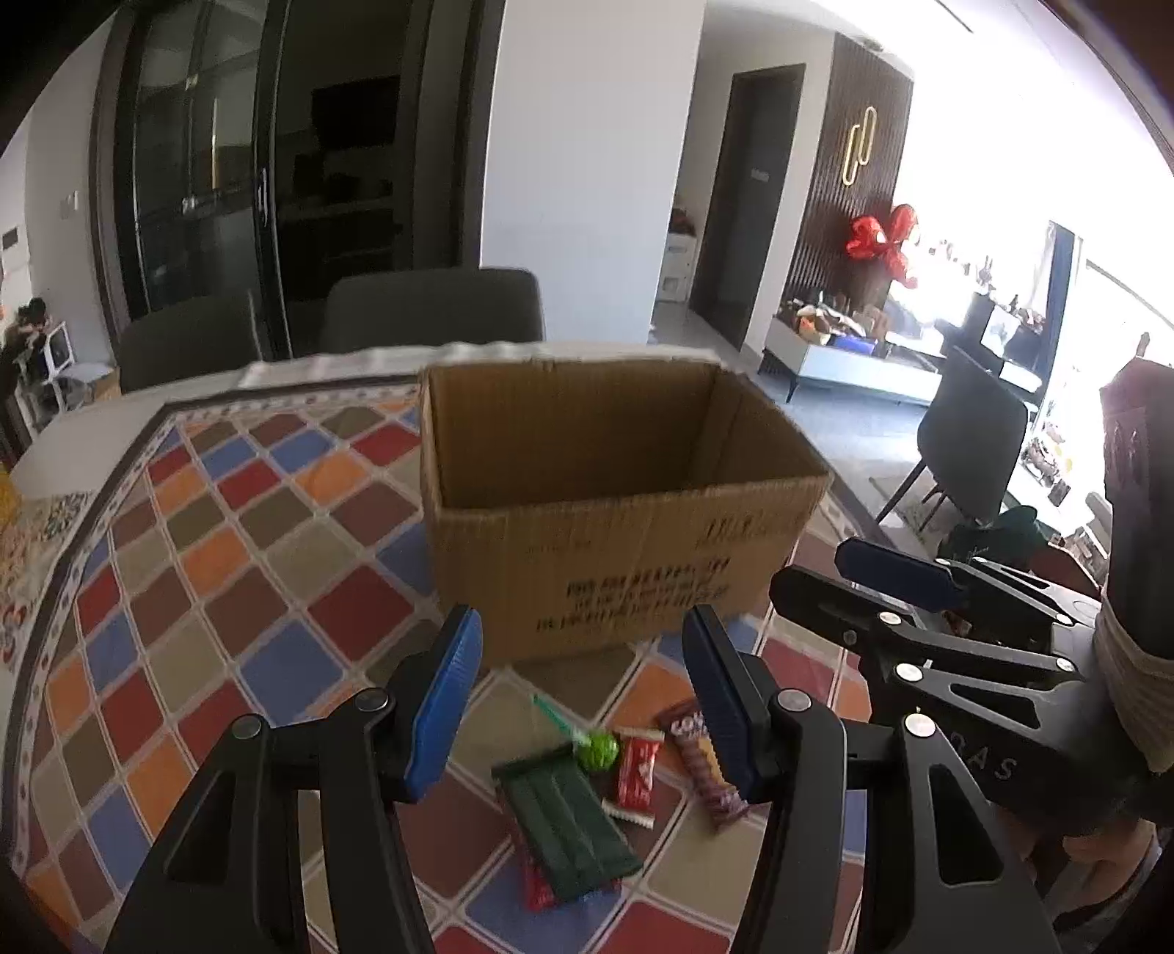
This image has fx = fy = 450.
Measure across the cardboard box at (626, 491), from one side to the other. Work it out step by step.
Actual size ≈ 19.8 cm
Edge pixels: (617, 360), (637, 639)
Size in pixels = sqrt((637 - 617)^2 + (639 - 360)^2) = 280 px
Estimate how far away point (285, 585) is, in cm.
30.7
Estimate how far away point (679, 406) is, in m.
0.354
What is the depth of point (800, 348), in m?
2.122
